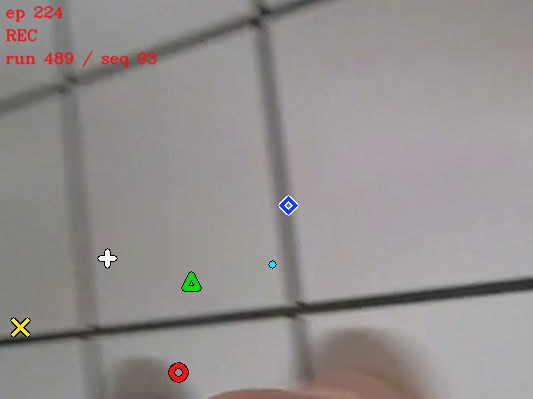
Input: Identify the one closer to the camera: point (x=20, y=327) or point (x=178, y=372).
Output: Point (x=178, y=372).
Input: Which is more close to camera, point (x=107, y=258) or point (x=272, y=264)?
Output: Point (x=272, y=264).
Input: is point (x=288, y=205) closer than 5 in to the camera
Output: No.
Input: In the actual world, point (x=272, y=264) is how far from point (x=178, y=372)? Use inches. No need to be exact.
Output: 2 in.
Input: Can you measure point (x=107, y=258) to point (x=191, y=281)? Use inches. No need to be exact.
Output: 2 in.
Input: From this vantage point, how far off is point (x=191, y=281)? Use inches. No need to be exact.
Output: 11 in.
